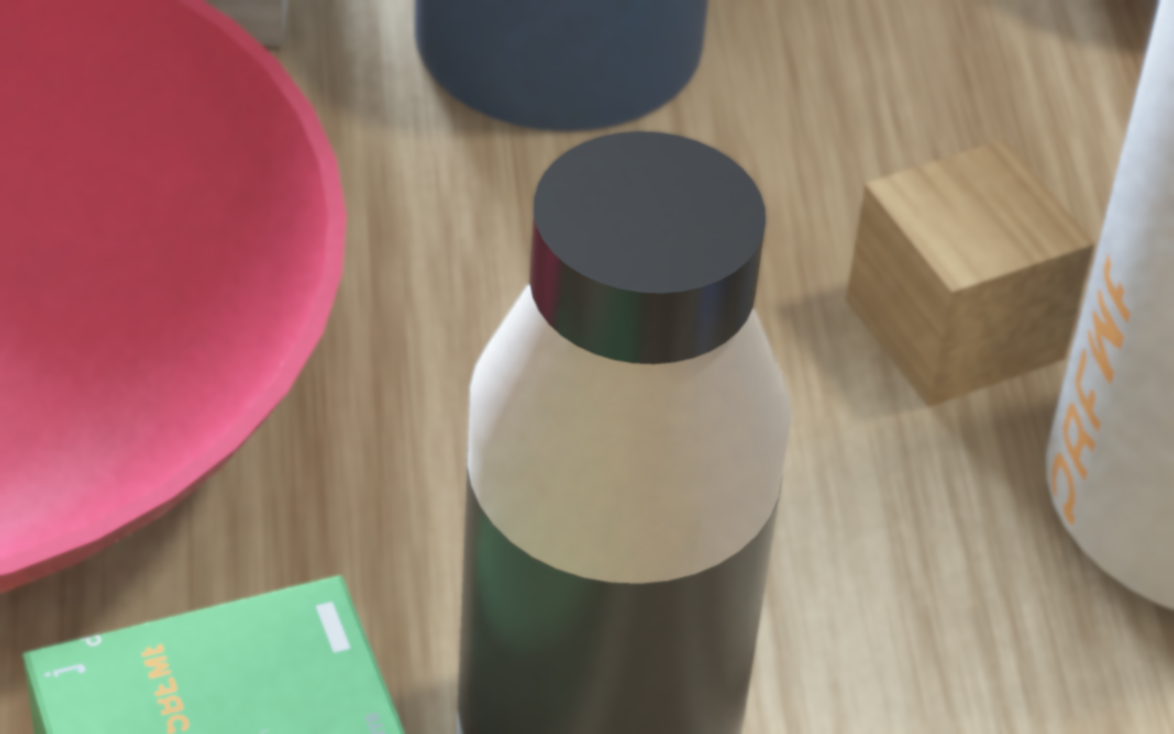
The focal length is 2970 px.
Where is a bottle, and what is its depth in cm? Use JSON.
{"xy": [625, 454], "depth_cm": 38.8}
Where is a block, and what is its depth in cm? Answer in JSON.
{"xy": [968, 272], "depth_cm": 50.6}
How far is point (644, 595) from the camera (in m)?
0.403
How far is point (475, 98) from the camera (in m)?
0.567
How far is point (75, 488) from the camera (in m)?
0.493
